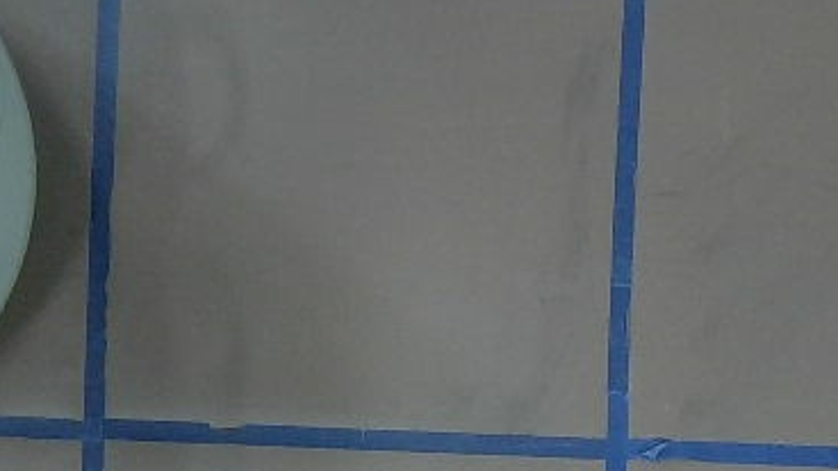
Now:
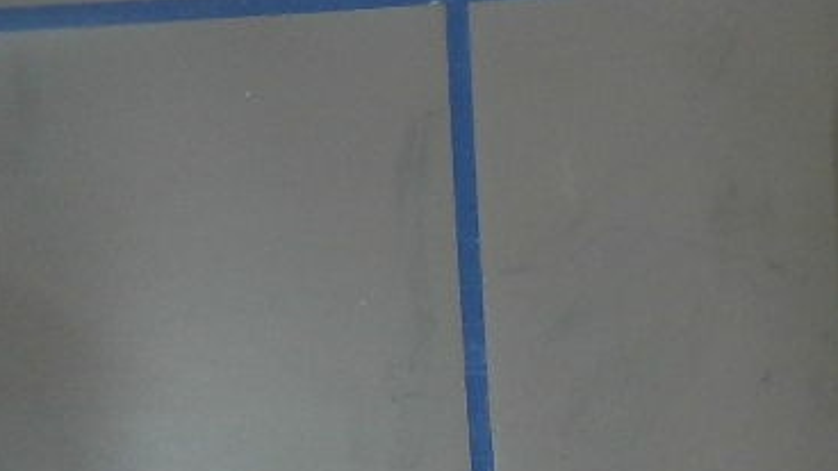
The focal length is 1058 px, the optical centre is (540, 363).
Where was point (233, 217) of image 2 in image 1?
[414, 119]
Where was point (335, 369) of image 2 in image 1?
[492, 269]
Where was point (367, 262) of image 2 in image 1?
[532, 173]
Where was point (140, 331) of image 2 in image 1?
[316, 215]
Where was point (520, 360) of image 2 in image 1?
[662, 277]
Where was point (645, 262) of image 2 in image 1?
[787, 199]
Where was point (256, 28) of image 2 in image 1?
out of view
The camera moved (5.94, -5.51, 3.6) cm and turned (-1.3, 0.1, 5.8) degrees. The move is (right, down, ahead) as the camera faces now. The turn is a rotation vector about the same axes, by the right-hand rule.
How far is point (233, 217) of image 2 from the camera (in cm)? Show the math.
In image 1: (414, 119)
Lens distortion: small
With the camera's turn undone = (414, 119) rotated by (1.3, -0.1, -5.8) degrees = (386, 108)
Shift in x = 386 − 233 = 153 px
Pixels from centre = 386 − 540 = -154 px
Depth = (focal length × move right − pixels from centre × move ahead) / shift = (1058 × 5.94 − (-154) × 3.6) / 153 = (6284.52 − (-554.4)) / 153 = 6838.92 / 153 = 44.7 cm
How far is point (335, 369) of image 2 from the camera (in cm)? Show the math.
In image 1: (492, 269)
Lens distortion: small
With the camera's turn undone = (492, 269) rotated by (1.3, -0.1, -5.8) degrees = (480, 250)
Shift in x = 480 − 335 = 145 px
Pixels from centre = 480 − 540 = -60 px
Depth = (focal length × move right − pixels from centre × move ahead) / shift = (1058 × 5.94 − (-60) × 3.6) / 145 = (6284.52 − (-216)) / 145 = 6500.52 / 145 = 44.8 cm
